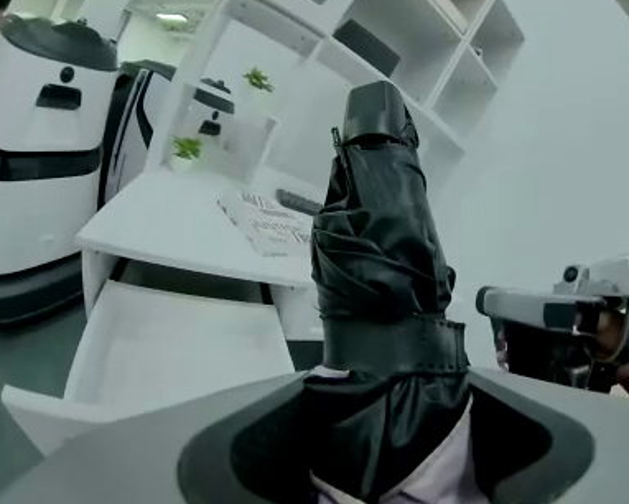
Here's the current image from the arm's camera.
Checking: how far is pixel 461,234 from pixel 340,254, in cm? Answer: They're about 102.6 cm apart.
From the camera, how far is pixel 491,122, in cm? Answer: That's 82.0 cm.
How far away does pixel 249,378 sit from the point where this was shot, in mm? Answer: Approximately 416 mm.
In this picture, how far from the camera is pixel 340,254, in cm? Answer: Its depth is about 10.1 cm.
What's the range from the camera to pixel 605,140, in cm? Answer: About 54.3 cm.
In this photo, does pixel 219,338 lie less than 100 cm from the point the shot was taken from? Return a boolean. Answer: true
